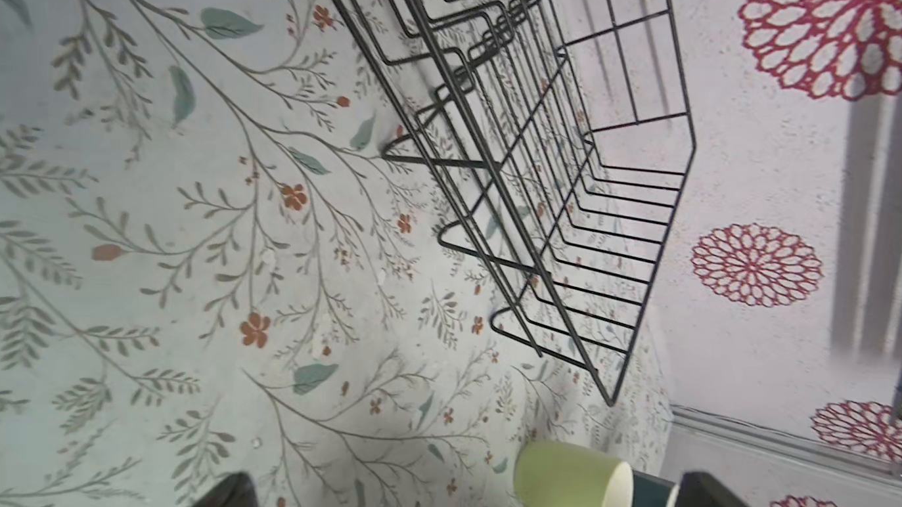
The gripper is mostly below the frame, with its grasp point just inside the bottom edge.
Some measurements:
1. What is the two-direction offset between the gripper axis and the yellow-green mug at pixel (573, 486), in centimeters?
right 10.1 cm, down 30.0 cm
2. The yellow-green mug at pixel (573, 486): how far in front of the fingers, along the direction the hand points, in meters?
approx. 0.222 m
